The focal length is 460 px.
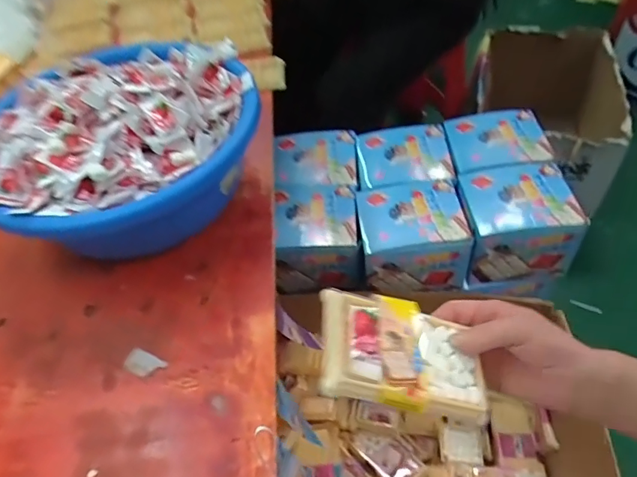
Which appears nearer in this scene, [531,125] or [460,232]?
[460,232]

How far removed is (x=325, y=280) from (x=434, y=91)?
3.221 feet

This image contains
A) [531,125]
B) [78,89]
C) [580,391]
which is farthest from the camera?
[531,125]

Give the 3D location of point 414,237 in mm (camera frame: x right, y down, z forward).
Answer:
(149, -2, 719)

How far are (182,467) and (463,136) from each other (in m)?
0.714

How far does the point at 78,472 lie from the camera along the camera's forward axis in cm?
39.1

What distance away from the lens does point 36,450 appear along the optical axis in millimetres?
405

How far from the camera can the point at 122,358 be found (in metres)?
0.457

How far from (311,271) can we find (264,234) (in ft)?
0.779

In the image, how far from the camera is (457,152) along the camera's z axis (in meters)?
0.832

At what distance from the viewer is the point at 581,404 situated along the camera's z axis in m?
0.357

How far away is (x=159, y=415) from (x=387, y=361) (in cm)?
22.3

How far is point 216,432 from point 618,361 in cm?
33.1

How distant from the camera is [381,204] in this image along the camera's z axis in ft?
2.564

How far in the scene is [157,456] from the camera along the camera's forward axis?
39.5cm

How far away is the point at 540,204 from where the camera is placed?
29.22 inches

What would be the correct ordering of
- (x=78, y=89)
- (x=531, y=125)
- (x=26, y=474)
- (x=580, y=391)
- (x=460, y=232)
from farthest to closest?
(x=531, y=125) → (x=460, y=232) → (x=78, y=89) → (x=26, y=474) → (x=580, y=391)

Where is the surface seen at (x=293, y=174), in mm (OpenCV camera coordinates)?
(-46, -115, 837)

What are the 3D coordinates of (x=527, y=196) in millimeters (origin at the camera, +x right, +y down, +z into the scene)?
(339, -68, 752)

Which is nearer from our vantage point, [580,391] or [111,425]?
[580,391]

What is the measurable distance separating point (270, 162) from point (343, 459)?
1.593 ft

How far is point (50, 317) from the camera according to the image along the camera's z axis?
49.6 cm
